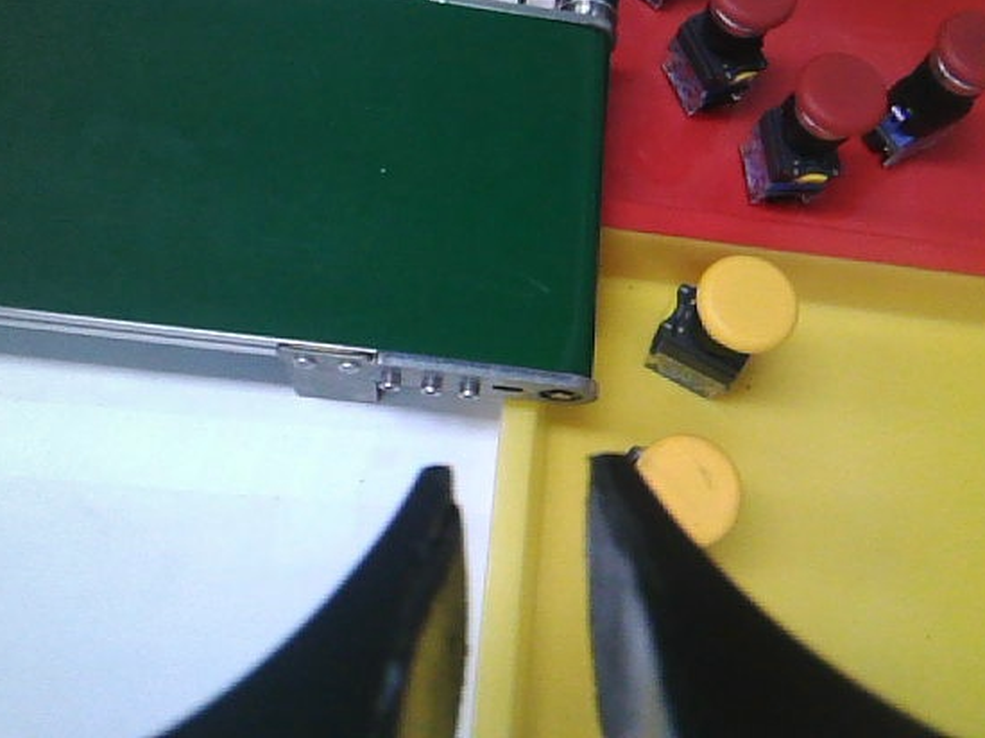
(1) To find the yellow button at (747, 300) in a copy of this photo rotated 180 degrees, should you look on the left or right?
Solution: left
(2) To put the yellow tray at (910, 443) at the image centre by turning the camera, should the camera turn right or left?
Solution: right
